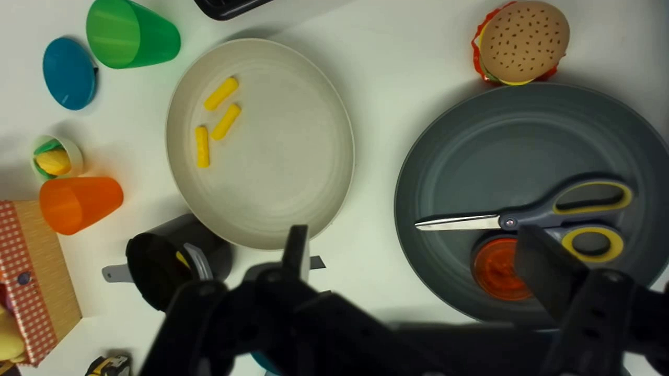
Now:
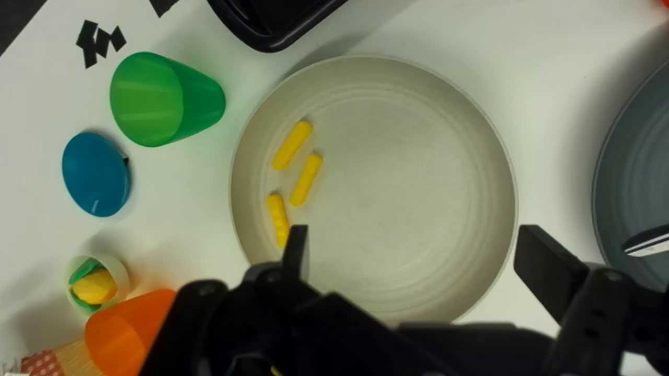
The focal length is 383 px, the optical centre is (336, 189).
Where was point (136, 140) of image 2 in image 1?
[100, 59]
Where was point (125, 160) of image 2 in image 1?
[95, 69]
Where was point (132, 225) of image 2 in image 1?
[92, 122]
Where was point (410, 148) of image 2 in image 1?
[302, 119]
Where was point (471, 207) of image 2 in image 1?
[332, 171]
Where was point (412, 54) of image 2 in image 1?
[317, 50]
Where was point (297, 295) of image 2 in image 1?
on the gripper
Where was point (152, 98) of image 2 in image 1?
[117, 32]
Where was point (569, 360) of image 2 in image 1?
on the gripper
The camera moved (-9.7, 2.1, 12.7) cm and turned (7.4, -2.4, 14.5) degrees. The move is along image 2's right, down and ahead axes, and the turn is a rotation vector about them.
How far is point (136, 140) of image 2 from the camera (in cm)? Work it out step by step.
Same point in image 1: (100, 59)
Lens distortion: small
With the camera's turn undone = (100, 59) rotated by (-7.4, 2.4, -14.5) degrees = (109, 171)
Disparity in y = 171 - 140 = 31 px
Pixels from centre = 171 - 189 = -18 px
Depth = (focal length * move down - pixels from centre * move ahead) / disparity = (383 * 2.1 - (-18) * 12.7) / 31 = (804.3 - (-228.6)) / 31 = 1032.9 / 31 = 33.3 cm
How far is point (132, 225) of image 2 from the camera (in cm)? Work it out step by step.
Same point in image 1: (92, 122)
Lens distortion: small
With the camera's turn undone = (92, 122) rotated by (-7.4, 2.4, -14.5) degrees = (112, 232)
Disparity in x = 112 - 132 = -20 px
Pixels from centre = 112 - 336 = -224 px
Depth = (focal length * move right - pixels from centre * move ahead) / disparity = (383 * (-9.7) - (-224) * 12.7) / (-20) = (-3715.1 - (-2844.8)) / (-20) = -870.3 / (-20) = 43.5 cm
